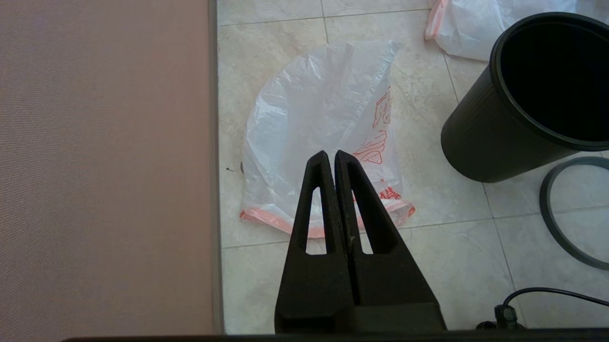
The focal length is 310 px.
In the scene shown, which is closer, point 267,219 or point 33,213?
point 33,213

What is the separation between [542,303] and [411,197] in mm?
340

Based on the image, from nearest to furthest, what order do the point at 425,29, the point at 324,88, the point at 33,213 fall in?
the point at 33,213 < the point at 324,88 < the point at 425,29

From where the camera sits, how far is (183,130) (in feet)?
1.71

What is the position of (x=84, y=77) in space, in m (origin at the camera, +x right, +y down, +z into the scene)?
(-0.198, -0.088, 0.281)

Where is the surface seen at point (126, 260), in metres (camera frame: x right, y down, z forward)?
(-0.181, 0.089, 0.317)

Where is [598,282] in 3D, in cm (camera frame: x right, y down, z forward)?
(62.7, 23.1, 65.1)

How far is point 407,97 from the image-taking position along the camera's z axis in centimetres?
81.9

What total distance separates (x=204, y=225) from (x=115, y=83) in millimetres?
311

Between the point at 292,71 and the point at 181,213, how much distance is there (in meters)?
0.32

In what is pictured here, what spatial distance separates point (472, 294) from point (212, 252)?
0.55m

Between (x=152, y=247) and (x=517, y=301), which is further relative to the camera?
(x=517, y=301)

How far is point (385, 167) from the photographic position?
668mm

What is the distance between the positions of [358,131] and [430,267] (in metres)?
0.35

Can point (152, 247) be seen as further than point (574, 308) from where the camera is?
No

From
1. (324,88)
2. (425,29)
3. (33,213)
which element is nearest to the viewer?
(33,213)

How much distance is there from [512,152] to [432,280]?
0.30 metres

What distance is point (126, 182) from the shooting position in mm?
333

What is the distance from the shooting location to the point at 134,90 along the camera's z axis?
36.9 cm

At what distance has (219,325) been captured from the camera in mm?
595

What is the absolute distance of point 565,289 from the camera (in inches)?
25.47

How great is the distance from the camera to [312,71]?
560mm

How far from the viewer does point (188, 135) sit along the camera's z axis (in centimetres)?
54.2
